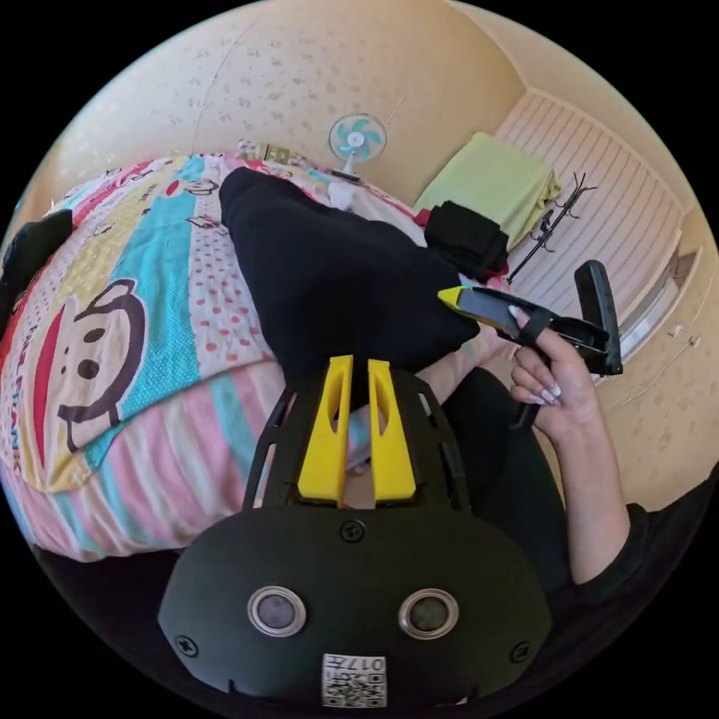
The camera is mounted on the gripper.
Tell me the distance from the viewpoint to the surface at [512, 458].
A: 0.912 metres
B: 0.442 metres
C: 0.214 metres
C
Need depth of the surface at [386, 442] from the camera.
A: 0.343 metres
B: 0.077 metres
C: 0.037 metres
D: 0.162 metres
B
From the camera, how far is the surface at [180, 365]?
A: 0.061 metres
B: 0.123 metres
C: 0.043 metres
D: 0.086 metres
B
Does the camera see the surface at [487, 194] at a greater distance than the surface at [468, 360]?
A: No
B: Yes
B
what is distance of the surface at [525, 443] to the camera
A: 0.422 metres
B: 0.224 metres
B
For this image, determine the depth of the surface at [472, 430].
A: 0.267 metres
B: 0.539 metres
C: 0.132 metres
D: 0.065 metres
A
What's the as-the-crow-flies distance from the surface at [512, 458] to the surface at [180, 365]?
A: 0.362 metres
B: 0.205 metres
A
